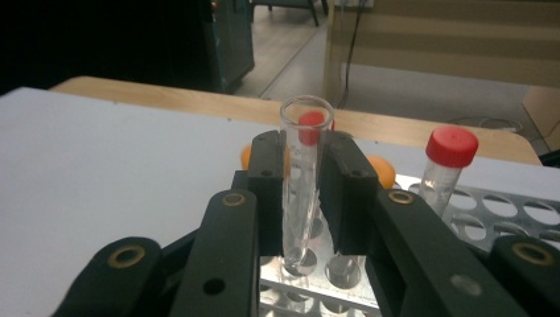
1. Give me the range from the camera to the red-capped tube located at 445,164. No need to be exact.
14 centimetres
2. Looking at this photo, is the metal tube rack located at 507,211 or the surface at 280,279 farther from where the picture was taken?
The metal tube rack located at 507,211
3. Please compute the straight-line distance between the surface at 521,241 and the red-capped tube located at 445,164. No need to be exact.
8 centimetres
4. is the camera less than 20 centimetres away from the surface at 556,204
No
